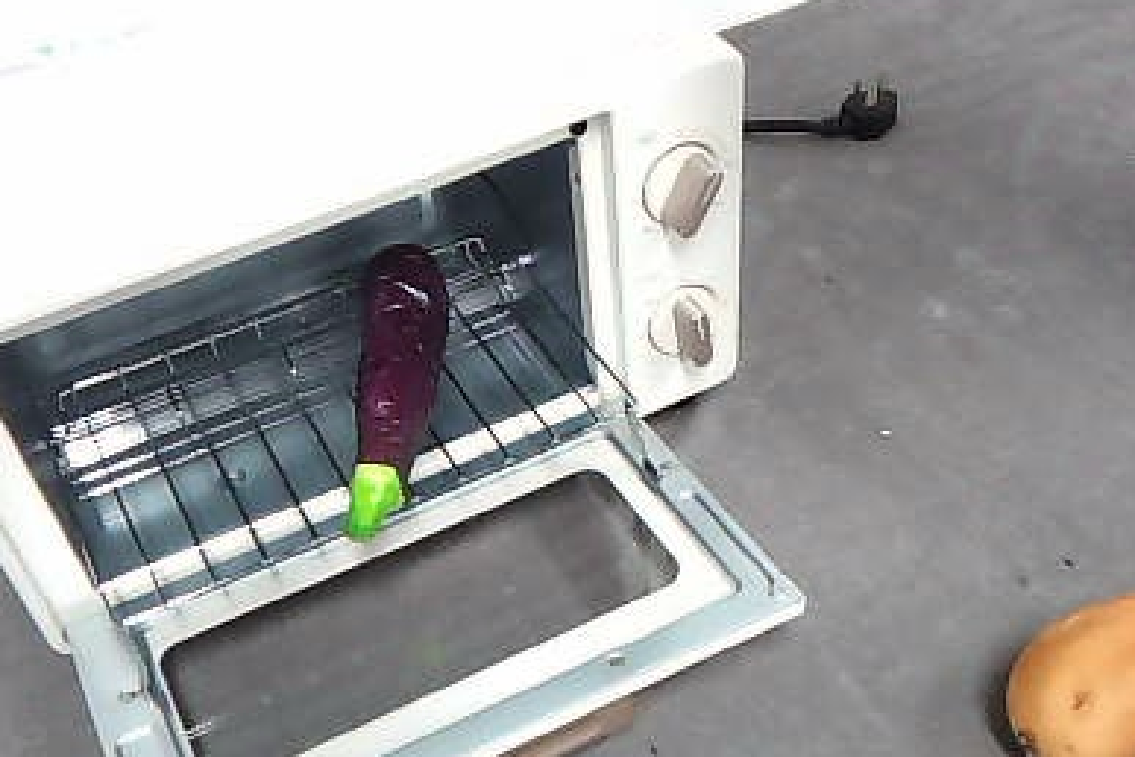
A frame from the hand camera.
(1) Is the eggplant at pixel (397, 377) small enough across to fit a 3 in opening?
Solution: yes
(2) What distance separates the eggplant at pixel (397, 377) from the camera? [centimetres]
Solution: 57.8 cm
